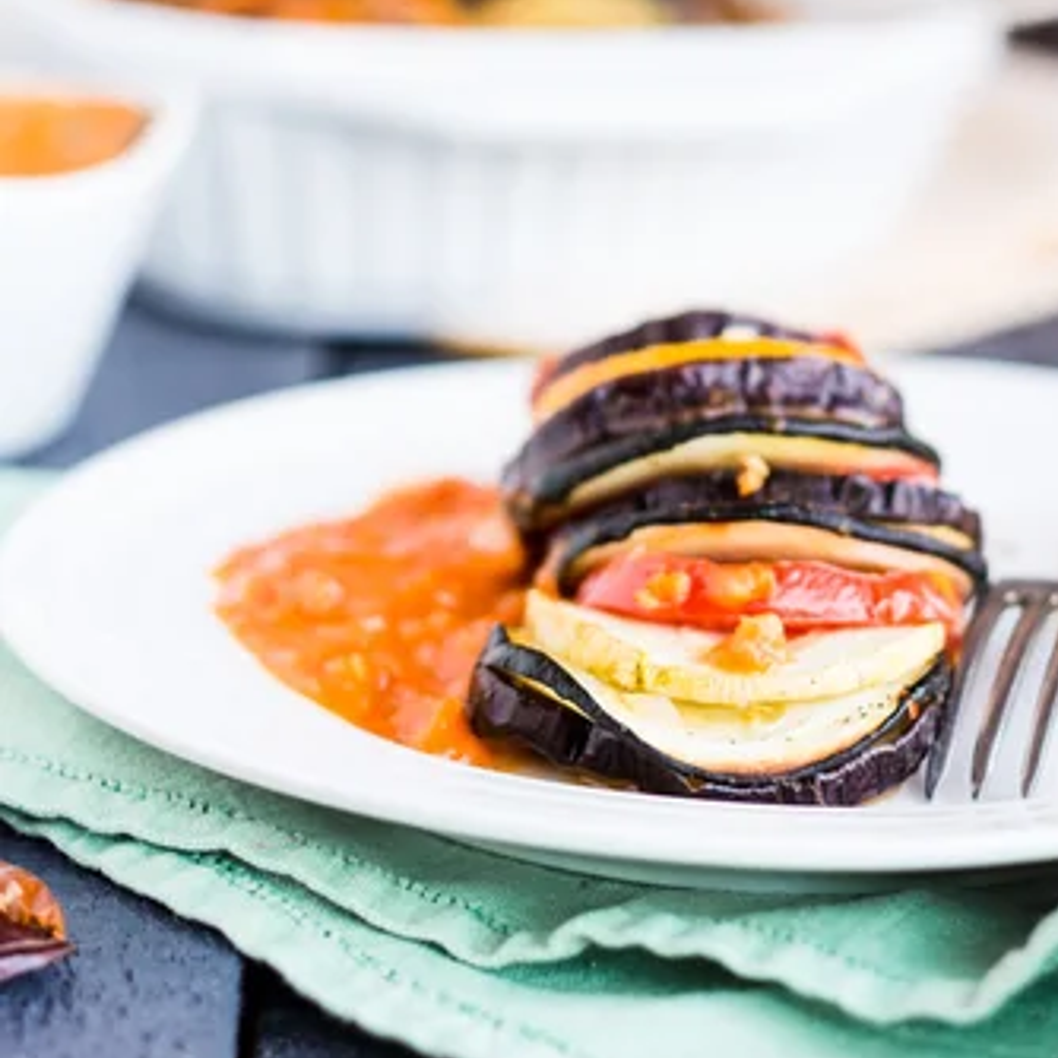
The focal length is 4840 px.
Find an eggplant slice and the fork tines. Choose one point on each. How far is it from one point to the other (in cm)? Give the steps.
Eggplant slice: pixel (641, 764), depth ≈ 68.5 cm
Fork tines: pixel (1056, 673), depth ≈ 73.2 cm
Gap in the image plane ≈ 6.3 cm
Depth gap = 73.2 - 68.5 = 4.7 cm
Distance = √(gap in the image plane² + depth gap²) = √(6.3² + 4.7²) = 7.9 cm
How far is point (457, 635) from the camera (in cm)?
74.6
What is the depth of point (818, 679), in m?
0.688
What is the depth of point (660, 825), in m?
0.657
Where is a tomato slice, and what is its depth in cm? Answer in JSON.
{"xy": [771, 593], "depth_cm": 70.6}
